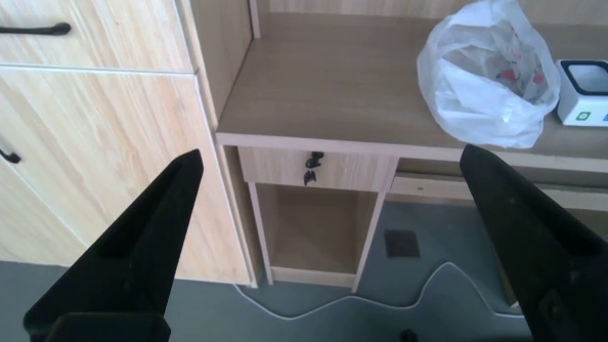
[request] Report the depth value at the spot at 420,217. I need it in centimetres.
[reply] 114.0 cm
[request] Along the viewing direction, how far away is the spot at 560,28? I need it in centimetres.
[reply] 77.0 cm
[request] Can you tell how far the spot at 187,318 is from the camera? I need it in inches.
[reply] 36.9 in
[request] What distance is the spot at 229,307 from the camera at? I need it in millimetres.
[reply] 959 mm
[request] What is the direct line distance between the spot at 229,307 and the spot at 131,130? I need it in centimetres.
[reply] 62.8 cm
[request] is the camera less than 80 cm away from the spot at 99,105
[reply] yes
